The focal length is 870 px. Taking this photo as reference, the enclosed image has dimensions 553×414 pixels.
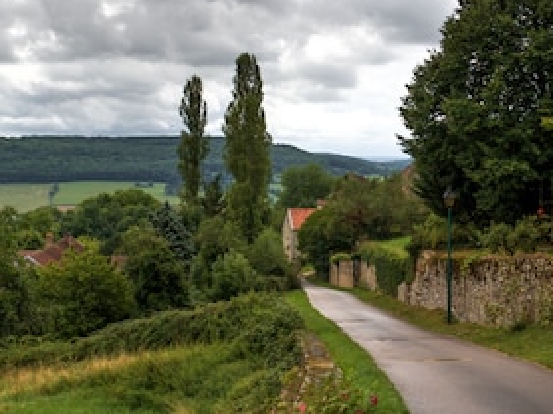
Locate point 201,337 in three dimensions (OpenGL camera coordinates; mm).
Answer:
(-2317, -4020, -26480)

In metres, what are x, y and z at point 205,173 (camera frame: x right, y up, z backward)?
(-5.66, 2.65, -68.61)

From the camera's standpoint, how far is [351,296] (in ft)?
156

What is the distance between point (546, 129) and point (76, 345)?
1829cm

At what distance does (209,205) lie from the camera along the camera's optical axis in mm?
64682

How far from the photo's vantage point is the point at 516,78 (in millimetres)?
30973

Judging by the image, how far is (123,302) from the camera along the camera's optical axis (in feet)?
134

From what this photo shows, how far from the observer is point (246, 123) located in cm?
6159

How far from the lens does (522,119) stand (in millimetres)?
30858

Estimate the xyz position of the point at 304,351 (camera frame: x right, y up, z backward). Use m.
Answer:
(0.53, -2.79, -16.68)

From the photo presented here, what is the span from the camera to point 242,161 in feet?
201

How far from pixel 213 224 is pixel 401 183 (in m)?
15.8

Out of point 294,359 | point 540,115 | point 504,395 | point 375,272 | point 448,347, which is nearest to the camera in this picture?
point 504,395

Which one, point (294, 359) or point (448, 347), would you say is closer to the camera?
point (294, 359)

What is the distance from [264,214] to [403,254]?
21311mm

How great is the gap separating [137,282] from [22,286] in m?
9.37

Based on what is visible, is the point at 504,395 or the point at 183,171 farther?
the point at 183,171

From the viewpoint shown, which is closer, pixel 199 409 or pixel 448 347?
pixel 199 409

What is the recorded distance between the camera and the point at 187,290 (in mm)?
46303

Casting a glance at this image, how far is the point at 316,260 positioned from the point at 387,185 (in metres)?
8.29

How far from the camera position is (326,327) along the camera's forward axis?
89.2ft

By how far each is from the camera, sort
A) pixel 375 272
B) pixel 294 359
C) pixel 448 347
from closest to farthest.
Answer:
pixel 294 359 → pixel 448 347 → pixel 375 272

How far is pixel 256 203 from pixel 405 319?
29.3 m
